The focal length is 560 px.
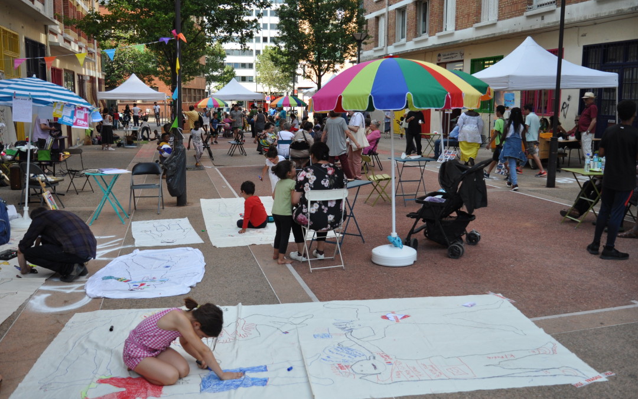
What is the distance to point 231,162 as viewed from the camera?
1888cm

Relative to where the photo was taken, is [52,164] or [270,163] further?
[52,164]

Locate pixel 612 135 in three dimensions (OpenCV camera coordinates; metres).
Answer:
(3.61, -0.79, 6.95)

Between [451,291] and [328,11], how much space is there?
28.5 meters

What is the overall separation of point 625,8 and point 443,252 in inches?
500

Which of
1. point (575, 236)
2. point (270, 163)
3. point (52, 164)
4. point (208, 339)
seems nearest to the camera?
point (208, 339)

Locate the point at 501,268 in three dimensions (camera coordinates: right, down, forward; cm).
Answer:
(221, 83, 681)

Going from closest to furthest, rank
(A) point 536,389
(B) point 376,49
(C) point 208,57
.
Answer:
(A) point 536,389
(B) point 376,49
(C) point 208,57

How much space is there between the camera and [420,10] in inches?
1166

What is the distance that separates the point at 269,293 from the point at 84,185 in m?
8.07

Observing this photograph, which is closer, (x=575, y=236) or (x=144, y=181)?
(x=575, y=236)

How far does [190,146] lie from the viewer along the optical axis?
25.0m

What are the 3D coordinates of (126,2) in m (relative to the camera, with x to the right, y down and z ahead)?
(-7.34, -7.54, 21.55)

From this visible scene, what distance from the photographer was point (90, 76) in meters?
37.4

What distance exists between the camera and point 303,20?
32.8 metres

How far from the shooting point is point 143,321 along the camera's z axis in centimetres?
418

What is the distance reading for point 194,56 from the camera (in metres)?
35.8

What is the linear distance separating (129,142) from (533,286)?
23.0m

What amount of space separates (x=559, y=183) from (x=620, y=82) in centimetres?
623

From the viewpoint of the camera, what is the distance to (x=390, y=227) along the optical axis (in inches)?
354

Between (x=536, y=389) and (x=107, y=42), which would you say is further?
(x=107, y=42)

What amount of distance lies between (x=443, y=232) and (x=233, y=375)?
3925mm

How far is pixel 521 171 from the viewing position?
1484 cm
